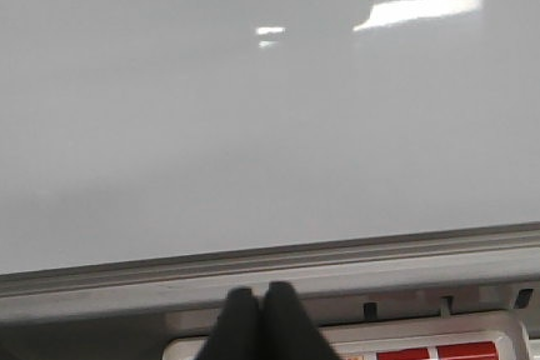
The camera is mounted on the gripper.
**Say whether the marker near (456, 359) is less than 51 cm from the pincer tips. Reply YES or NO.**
YES

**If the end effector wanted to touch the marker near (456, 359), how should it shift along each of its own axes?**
10.7 cm to the right / 14.5 cm down / 17.6 cm forward

